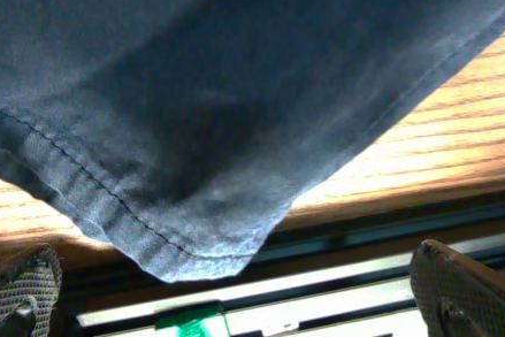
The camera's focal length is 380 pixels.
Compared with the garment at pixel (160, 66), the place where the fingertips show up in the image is lower.
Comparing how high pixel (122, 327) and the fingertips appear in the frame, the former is lower.
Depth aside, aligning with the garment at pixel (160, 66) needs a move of 18 mm to the left and 46 mm up.
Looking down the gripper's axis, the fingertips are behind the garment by 19 mm.
